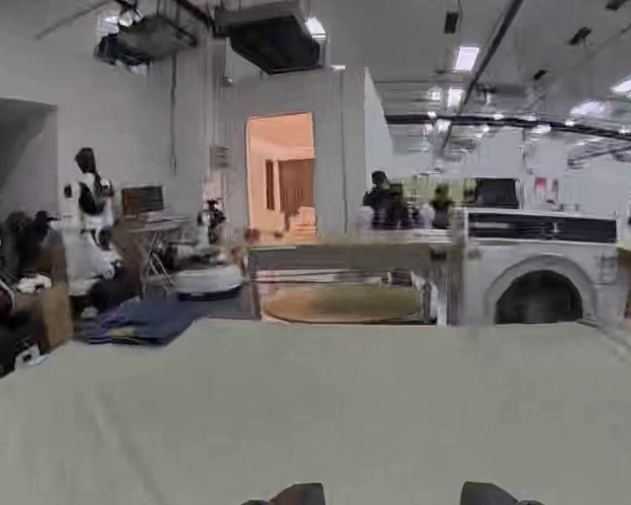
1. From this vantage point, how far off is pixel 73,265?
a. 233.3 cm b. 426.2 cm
b
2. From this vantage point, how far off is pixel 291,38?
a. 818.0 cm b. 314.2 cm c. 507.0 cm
c
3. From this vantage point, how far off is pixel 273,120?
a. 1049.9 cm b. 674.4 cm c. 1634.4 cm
b
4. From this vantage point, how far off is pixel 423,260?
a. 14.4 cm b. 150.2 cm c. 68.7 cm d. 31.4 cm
b
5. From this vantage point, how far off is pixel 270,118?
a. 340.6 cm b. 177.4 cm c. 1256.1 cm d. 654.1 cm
d
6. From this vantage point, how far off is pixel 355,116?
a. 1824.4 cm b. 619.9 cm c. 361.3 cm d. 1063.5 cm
b
